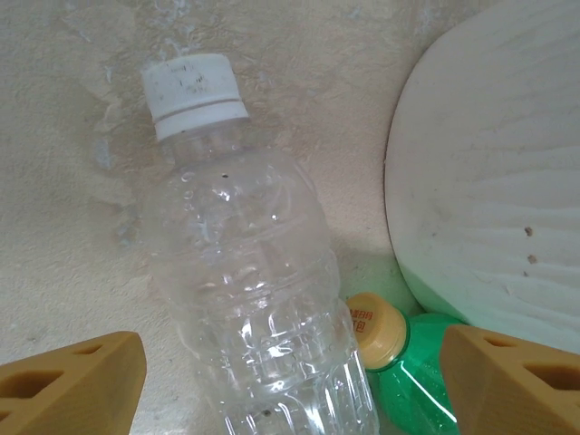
> Next target the yellow-capped green bottle at pixel (x=408, y=381): what gripper-frame move gets the fingertips there?
A) 5.4 cm to the right, 6.5 cm up, 4.1 cm forward B) 5.4 cm to the left, 6.5 cm up, 4.1 cm forward C) 5.4 cm to the left, 6.5 cm down, 4.1 cm forward D) 5.4 cm to the right, 6.5 cm down, 4.1 cm forward
D
